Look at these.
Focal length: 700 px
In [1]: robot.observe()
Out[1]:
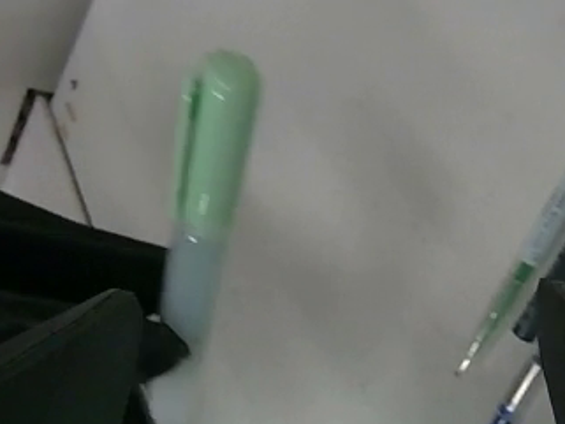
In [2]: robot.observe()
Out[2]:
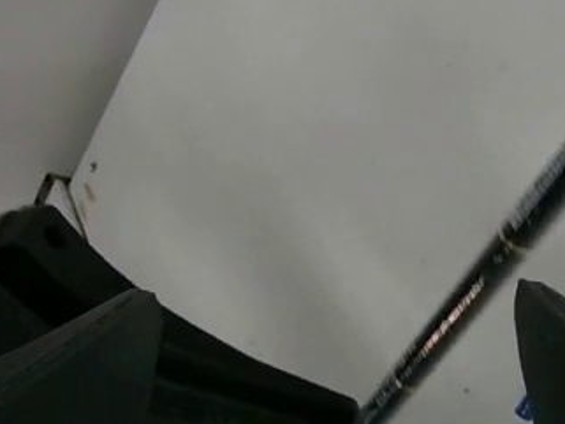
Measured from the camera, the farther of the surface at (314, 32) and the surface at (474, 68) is the surface at (314, 32).
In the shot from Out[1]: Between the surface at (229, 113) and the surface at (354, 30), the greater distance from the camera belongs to the surface at (354, 30).
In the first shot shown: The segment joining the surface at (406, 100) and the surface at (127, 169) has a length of 277 mm.
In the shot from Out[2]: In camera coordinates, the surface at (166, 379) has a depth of 210 mm.
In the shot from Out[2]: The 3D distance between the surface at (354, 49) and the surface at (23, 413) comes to 347 mm.
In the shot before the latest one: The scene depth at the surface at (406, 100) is 313 mm.
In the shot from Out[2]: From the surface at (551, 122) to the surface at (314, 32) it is 191 mm.
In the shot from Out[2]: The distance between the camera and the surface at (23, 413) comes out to 93 mm.
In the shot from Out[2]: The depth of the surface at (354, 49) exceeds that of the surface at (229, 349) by 185 mm.
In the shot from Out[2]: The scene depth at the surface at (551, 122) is 297 mm.
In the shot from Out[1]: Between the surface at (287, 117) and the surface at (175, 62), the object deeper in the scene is the surface at (175, 62).
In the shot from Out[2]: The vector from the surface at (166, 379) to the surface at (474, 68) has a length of 218 mm.
